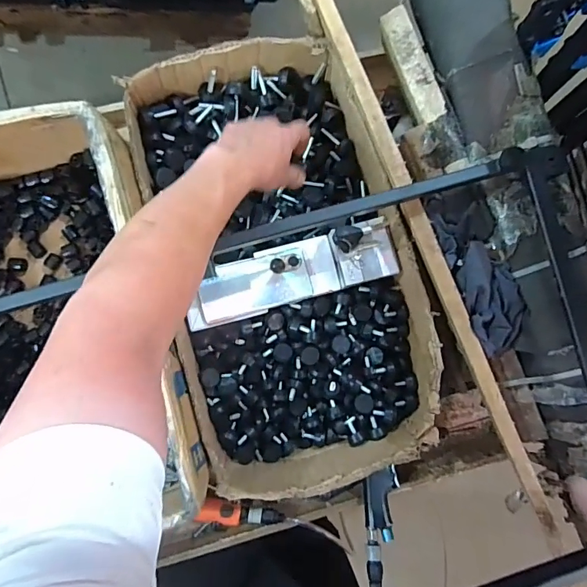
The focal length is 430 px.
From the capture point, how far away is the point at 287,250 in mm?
630

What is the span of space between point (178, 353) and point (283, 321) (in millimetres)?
167

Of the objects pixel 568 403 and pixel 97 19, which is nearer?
pixel 568 403

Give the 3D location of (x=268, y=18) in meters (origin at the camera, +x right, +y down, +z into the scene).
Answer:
(-0.077, -0.855, 1.347)

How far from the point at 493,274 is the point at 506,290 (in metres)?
0.027

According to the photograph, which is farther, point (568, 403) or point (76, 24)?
point (76, 24)

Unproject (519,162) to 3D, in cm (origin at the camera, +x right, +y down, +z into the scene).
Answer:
(26.0, -15.0, 49.9)

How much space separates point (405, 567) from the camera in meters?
0.913

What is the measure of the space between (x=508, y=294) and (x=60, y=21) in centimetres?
149.9

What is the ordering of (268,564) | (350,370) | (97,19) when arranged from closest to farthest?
1. (350,370)
2. (268,564)
3. (97,19)

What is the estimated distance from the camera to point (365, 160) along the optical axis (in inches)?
24.50

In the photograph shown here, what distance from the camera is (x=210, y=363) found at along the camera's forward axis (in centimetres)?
63.5

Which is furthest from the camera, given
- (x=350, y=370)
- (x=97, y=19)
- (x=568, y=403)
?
(x=97, y=19)

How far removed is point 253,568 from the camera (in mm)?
750

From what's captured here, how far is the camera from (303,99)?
65.5 cm

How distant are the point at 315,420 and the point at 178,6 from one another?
124.6cm

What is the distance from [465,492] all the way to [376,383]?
453 mm

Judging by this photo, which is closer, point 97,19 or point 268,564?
point 268,564

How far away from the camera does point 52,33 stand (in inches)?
53.40

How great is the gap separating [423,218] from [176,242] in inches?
12.70

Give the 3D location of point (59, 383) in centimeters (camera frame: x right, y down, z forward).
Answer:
(-14.3, 5.5, 26.5)

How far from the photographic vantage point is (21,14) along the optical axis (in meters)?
1.303

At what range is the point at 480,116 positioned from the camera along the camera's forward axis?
553mm
